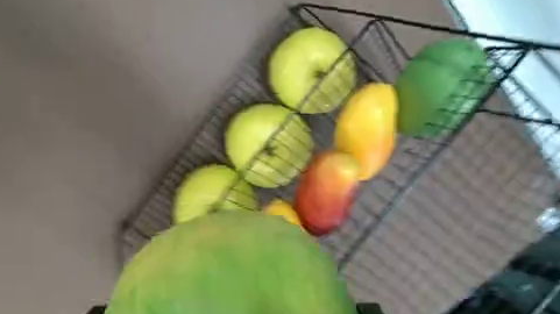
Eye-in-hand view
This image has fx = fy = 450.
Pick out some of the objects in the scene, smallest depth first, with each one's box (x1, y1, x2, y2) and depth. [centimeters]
red yellow mango: [334, 83, 398, 181]; 46.2 cm
green apple: [268, 27, 356, 114]; 55.7 cm
green apple: [225, 104, 314, 188]; 57.0 cm
green apple: [173, 164, 257, 223]; 58.4 cm

